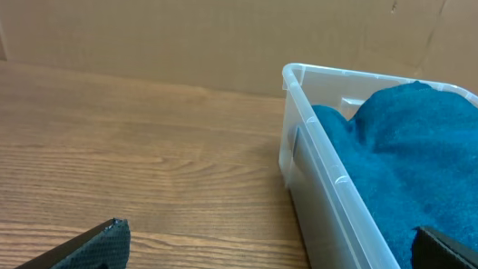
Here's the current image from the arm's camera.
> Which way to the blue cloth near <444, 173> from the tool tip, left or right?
Easy: right.
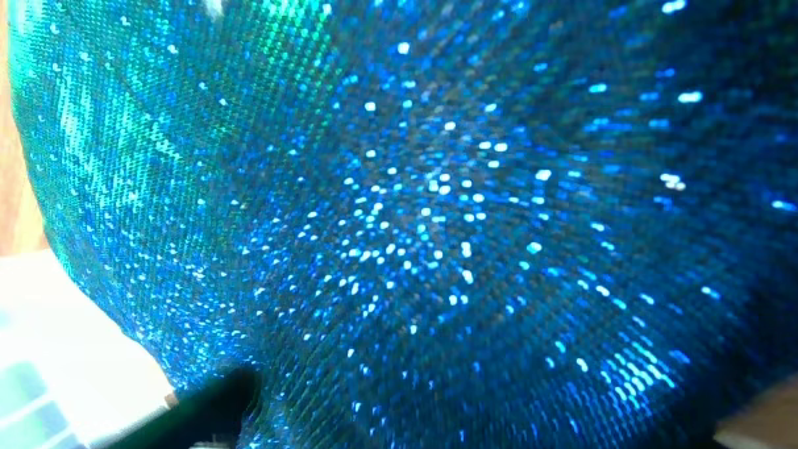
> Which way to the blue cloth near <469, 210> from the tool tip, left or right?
Easy: right.
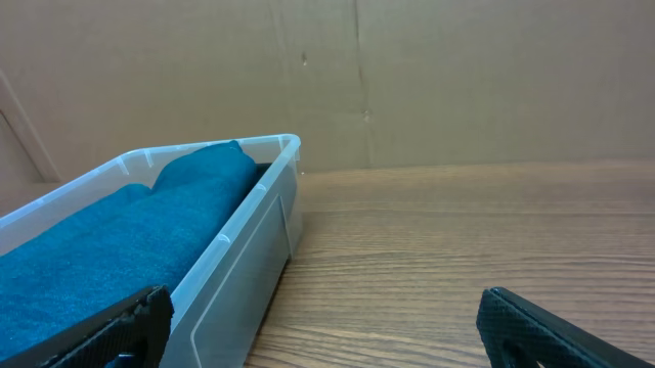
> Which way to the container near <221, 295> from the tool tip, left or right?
Easy: left.
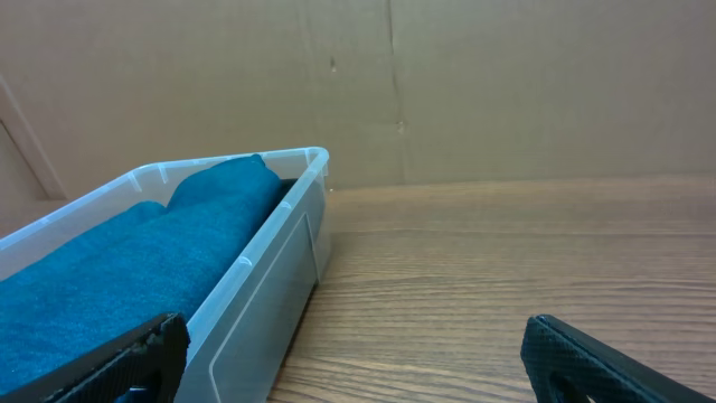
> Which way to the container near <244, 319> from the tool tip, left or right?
Easy: left.
